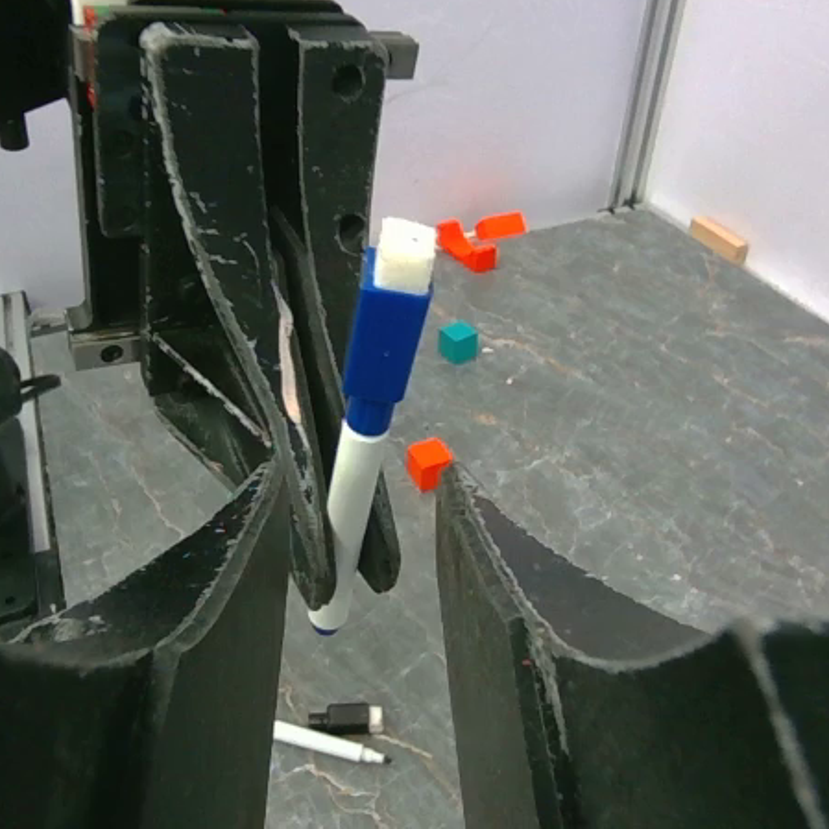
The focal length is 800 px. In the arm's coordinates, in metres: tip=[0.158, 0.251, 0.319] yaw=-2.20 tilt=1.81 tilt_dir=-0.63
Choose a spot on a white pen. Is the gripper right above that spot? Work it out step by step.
White pen: pixel (338, 750)
Spot straight below the gripper: (362, 478)
Error right in the picture ~ -0.015 m
Error up in the picture ~ 0.110 m (measured parallel to the ground, though from here the point appears below the landing spot)
Picture right, in the arm's axes = (cos(yaw), sin(yaw)) = (cos(-2.20), sin(-2.20)) = (-0.589, -0.808)
Picture up, in the arm's axes = (-sin(yaw), cos(yaw)) = (0.808, -0.589)
Move = error right * picture right + error up * picture up = -0.015 * (-0.589, -0.808) + 0.110 * (0.808, -0.589) = (0.098, -0.053) m
Target = tip + move = (0.158, 0.251) + (0.098, -0.053) = (0.256, 0.198) m
Distance to move = sqrt(0.098**2 + (-0.053)**2) = 0.111 m
Lined up (within 0.02 m)? 0.111 >= 0.02, so no
